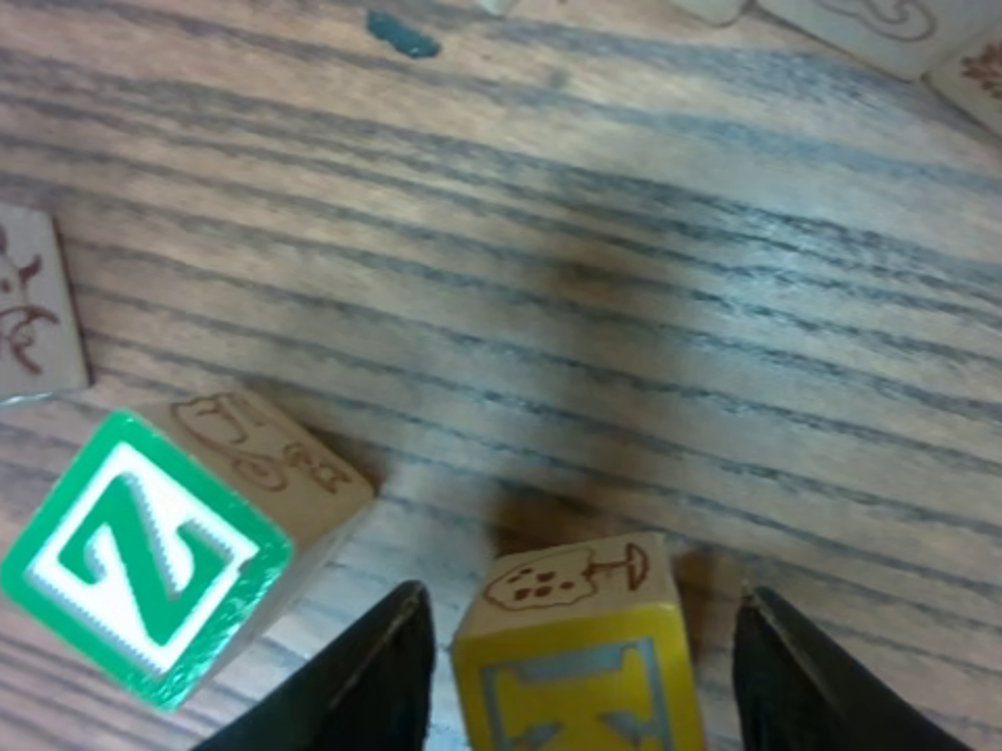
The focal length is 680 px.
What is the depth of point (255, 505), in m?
0.086
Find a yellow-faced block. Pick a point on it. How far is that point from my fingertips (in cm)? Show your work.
Where the fingertips would meet: pixel (579, 621), depth ≈ 9.5 cm
Yellow-faced block: pixel (570, 647), depth ≈ 8.3 cm
Ahead = object depth - fingertip depth = 8.3 - 9.5 = -1.2 cm
Right of the fingertips ≈ -0.1 cm
Down from the fingertips ≈ -0.1 cm
Distance = √(ahead² + right² + down²) = √((-1.2)² + (-0.1)² + (-0.1)²) = 1.2 cm
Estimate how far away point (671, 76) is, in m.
0.109
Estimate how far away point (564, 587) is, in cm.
9.5
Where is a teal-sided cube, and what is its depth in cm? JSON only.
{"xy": [203, 507], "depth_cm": 8.5}
